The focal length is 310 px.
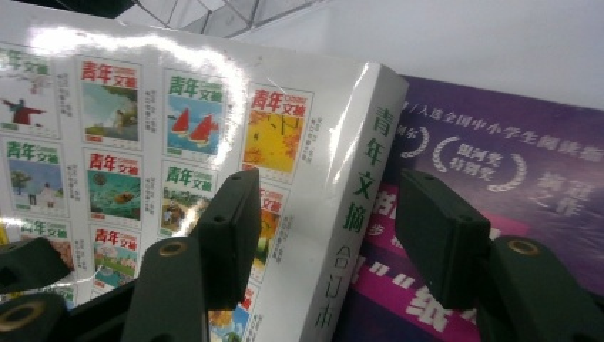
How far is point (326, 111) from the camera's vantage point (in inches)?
3.68

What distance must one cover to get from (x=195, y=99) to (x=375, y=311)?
110 millimetres

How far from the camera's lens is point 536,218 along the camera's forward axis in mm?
91

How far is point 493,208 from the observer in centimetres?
9.8

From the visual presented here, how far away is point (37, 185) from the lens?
5.68 inches

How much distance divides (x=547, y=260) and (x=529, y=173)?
0.154 feet

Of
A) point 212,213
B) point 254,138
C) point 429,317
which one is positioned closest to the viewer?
point 212,213

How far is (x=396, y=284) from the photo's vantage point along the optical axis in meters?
0.107

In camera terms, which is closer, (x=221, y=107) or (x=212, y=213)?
(x=212, y=213)

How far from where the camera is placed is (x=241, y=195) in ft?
0.260

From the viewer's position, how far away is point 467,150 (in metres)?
0.108

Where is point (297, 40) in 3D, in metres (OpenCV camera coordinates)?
(-0.003, -0.093, 0.219)

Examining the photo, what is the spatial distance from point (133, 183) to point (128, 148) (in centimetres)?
1.6

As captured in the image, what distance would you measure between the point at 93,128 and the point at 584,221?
184 millimetres

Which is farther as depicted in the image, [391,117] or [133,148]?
[133,148]

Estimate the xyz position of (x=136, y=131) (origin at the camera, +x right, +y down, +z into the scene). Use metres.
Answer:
(-0.074, -0.018, 0.138)

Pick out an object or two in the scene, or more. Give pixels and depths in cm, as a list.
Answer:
- purple book (513, 164): 9.9 cm

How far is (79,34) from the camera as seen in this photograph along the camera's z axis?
12.8 cm
